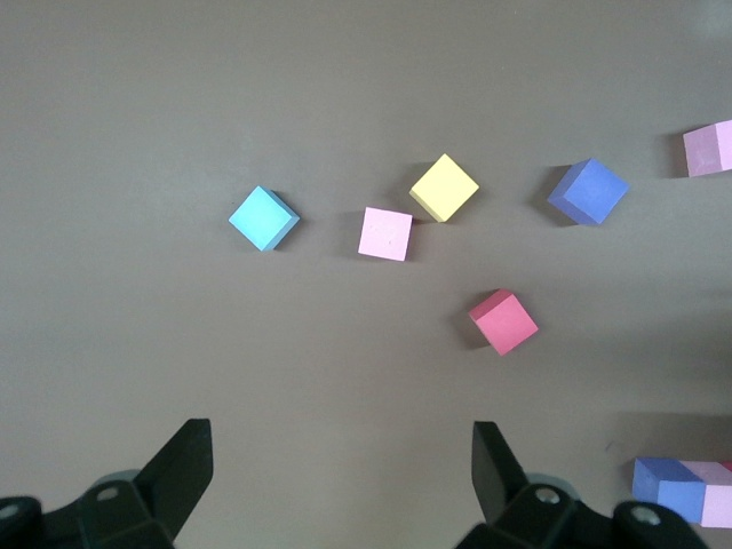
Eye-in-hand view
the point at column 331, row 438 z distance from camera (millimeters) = 667
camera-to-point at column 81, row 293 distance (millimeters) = 654
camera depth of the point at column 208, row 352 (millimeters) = 658
